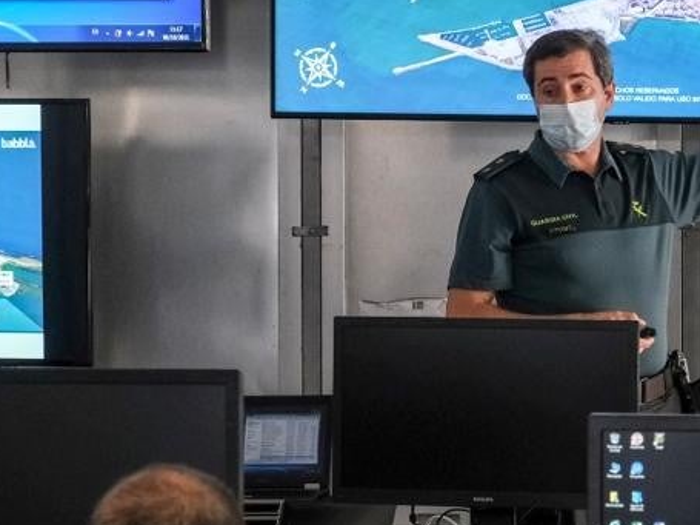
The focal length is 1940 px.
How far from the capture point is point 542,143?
13.9ft

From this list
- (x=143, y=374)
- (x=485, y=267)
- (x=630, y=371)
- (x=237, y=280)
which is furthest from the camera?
(x=237, y=280)

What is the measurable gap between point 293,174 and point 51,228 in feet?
2.22

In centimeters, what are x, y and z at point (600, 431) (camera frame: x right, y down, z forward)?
(32, 22, 249)

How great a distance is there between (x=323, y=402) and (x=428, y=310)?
1380 millimetres

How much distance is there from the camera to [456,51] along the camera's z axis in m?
5.02

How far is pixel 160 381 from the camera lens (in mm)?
2757

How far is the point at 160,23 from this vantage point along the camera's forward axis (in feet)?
17.0

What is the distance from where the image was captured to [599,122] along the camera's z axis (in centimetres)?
421

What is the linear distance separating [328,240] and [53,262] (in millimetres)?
748

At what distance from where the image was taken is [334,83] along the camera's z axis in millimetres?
5121

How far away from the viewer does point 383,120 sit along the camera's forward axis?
523cm

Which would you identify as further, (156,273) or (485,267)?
(156,273)

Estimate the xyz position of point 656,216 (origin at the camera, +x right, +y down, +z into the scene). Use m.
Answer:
(0.68, -0.10, 4.28)

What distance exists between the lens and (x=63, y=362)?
17.4 feet

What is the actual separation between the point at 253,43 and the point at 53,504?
289cm

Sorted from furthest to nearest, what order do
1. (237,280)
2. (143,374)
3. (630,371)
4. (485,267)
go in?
1. (237,280)
2. (485,267)
3. (630,371)
4. (143,374)

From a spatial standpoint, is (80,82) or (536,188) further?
(80,82)

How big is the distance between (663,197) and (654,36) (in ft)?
2.44

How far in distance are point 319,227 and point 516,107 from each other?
2.44 ft

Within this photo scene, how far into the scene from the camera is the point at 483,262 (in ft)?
13.9

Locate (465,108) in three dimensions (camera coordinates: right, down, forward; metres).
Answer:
(0.30, -0.40, 5.03)
